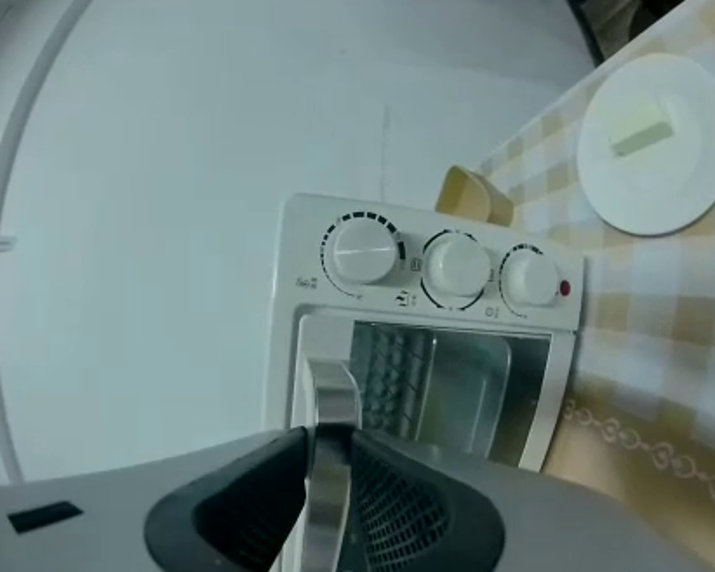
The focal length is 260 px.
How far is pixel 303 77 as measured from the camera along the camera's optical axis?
0.523 metres

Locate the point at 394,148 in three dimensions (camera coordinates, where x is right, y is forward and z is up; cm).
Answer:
(8.2, 54.2, 29.9)

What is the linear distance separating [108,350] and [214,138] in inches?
21.86

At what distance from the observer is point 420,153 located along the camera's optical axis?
1.796 feet

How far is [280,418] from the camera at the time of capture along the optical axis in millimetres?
153

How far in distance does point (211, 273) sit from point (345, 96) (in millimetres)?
494

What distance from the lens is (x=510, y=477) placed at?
0.204 ft

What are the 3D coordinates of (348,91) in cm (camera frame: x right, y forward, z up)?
(-1.2, 53.4, 44.9)

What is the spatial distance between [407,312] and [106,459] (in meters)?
0.876

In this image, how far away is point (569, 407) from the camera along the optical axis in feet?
0.643

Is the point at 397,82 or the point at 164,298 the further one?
the point at 397,82

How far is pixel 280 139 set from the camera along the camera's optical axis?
0.516 m

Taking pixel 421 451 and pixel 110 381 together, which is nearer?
pixel 421 451

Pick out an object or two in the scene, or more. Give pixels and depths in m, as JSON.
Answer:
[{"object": "metal door handle", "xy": [329, 458], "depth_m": 0.096}]

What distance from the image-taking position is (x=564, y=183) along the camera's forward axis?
0.767 feet

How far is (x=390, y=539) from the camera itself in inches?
2.66

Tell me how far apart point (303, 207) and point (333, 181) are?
0.406m

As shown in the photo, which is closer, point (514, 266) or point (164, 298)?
point (514, 266)
